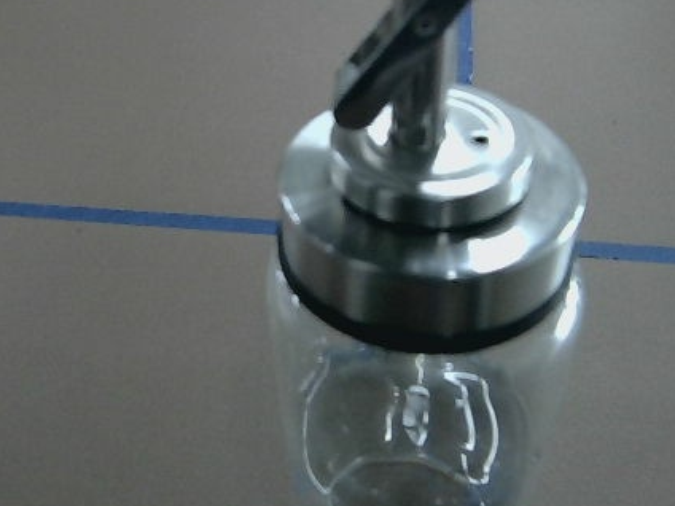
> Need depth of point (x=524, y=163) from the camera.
115 mm
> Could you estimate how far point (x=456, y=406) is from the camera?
130 mm
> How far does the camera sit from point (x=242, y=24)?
490 mm
